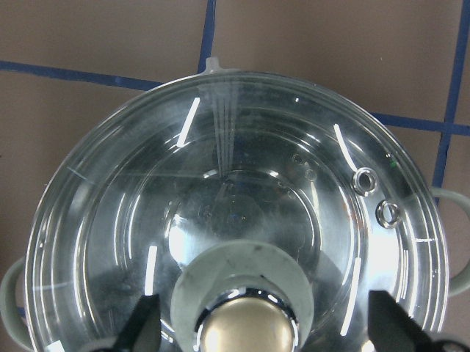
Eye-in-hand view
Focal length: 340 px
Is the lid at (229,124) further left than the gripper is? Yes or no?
yes
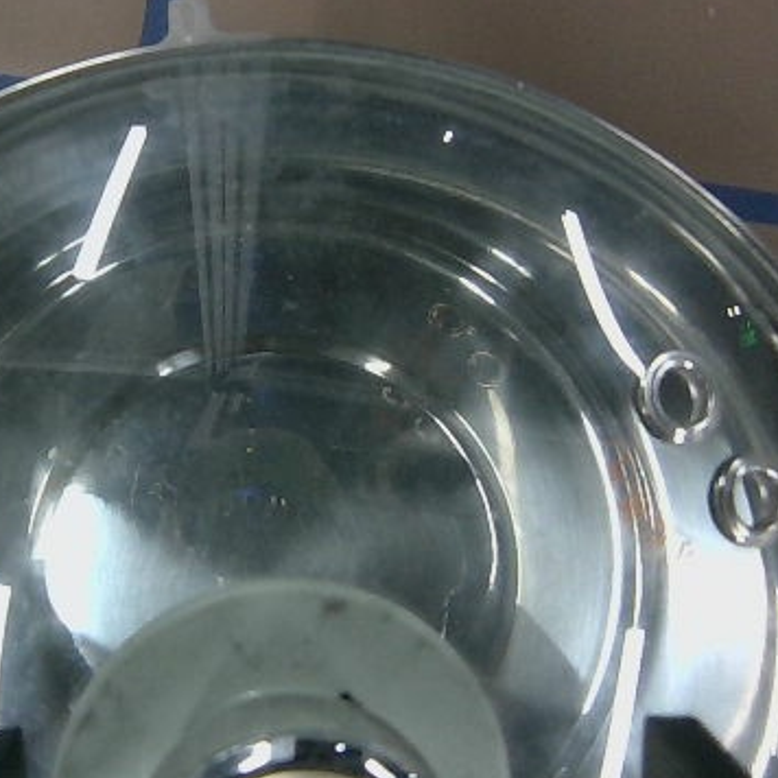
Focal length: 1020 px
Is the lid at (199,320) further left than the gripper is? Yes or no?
yes
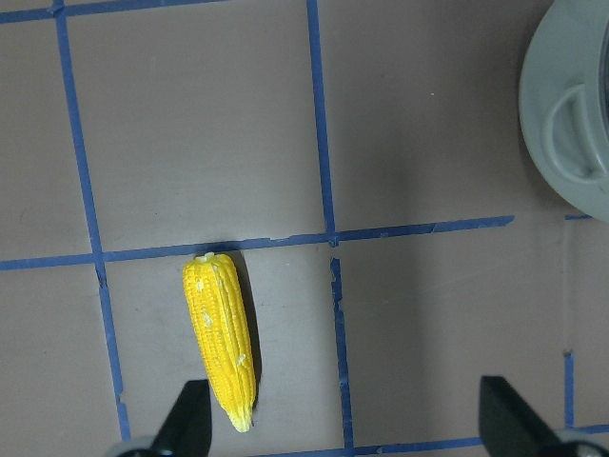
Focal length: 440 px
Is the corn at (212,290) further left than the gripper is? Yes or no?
yes
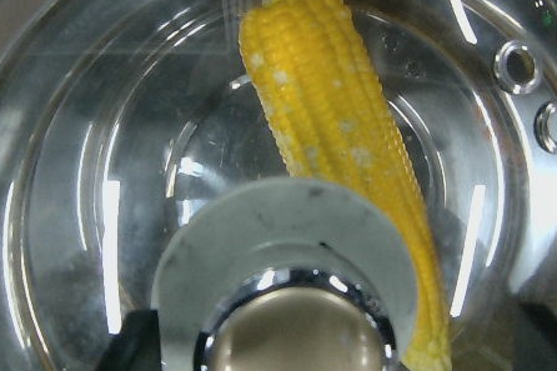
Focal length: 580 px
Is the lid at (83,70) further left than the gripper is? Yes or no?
yes
